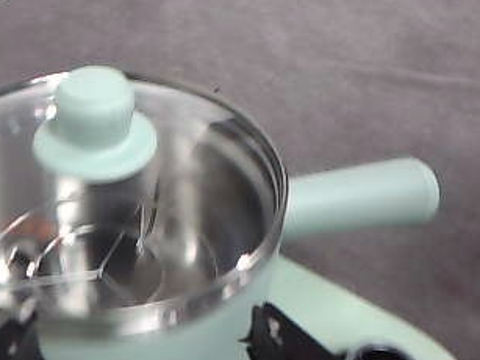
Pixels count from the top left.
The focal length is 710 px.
Quick check: the mint-green knob near column 94, row 141 wider than 0.88 inches? Reply YES or NO.
YES
What is the depth value of the mint-green knob near column 94, row 141?
10.8 inches
